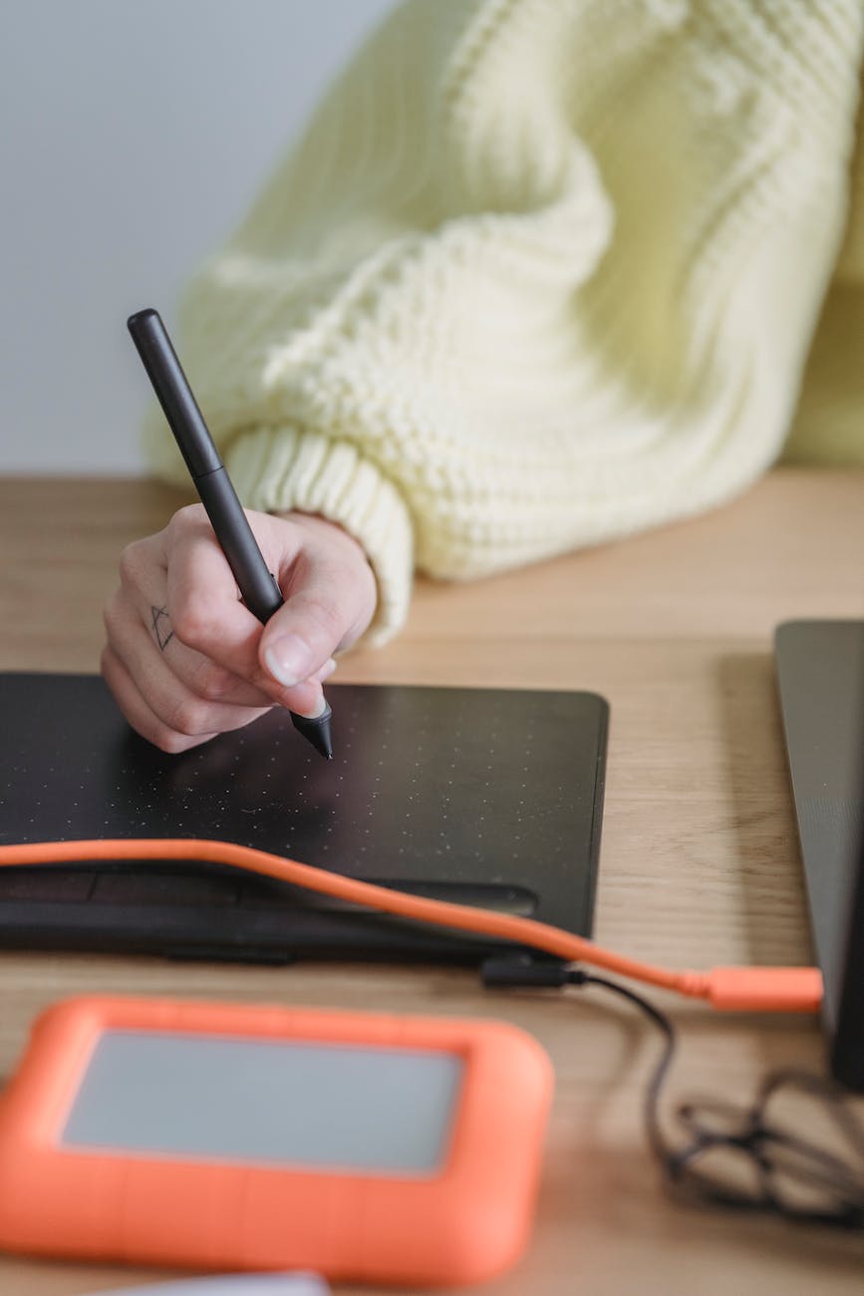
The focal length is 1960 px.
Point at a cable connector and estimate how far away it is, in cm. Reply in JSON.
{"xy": [764, 989], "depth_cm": 50.7}
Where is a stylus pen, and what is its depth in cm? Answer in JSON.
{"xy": [216, 488], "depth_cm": 58.6}
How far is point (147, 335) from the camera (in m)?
0.56
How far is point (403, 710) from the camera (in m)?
0.64
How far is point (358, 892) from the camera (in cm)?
53.4
